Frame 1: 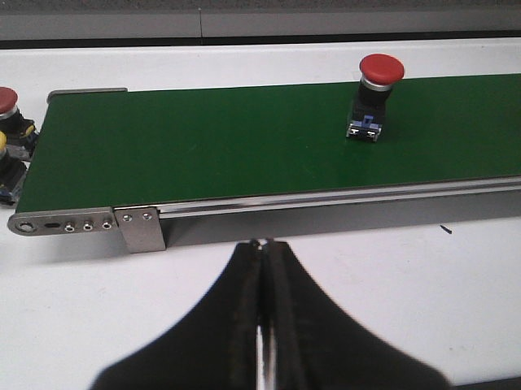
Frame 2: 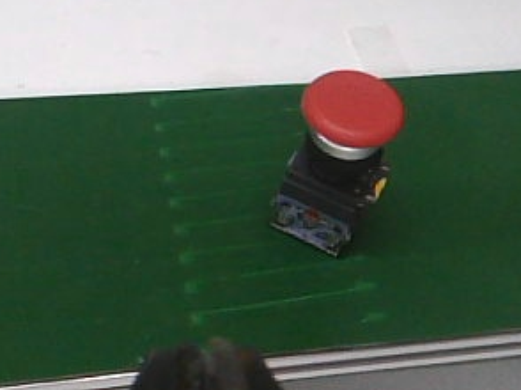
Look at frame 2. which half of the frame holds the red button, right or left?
Right
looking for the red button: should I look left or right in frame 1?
Right
